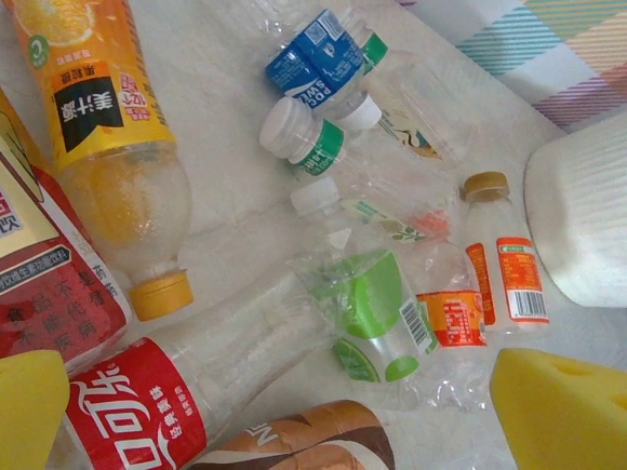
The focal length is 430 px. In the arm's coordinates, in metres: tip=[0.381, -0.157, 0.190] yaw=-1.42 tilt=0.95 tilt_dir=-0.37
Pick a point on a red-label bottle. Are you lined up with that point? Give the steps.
Red-label bottle: pixel (141, 416)
Where the gripper would land if it went straight down: (122, 364)
Error right in the image: about 0.007 m
Error up in the image: about -0.020 m
Image right, in the arm's axes = (cos(yaw), sin(yaw)) = (cos(-1.42), sin(-1.42)) = (0.150, -0.989)
Image up, in the arm's axes = (-sin(yaw), cos(yaw)) = (0.989, 0.150)
Move = error right * image right + error up * image up = 0.007 * (0.150, -0.989) + (-0.020) * (0.989, 0.150) = (-0.019, -0.010) m
Goal = tip + move = (0.381, -0.157) + (-0.019, -0.010) = (0.362, -0.167) m
Length of the move = sqrt((-0.019)^2 + (-0.010)^2) = 0.021 m
Lined up (within 0.02 m)? 0.021 >= 0.02, so no
